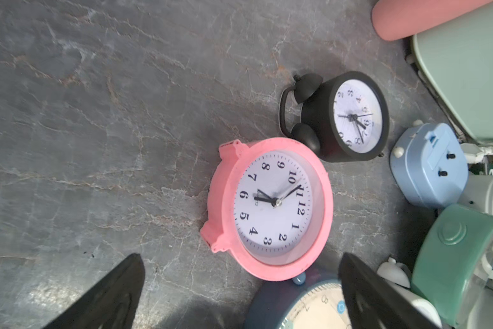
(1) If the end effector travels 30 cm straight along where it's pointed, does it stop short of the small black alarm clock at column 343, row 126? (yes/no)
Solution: No.
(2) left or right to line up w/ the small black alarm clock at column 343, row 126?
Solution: Right.
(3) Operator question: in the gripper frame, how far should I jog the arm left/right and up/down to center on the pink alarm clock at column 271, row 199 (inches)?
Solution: 1.0 in right and 1.5 in down.
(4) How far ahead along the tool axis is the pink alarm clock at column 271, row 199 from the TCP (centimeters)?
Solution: Roughly 8.2 cm.
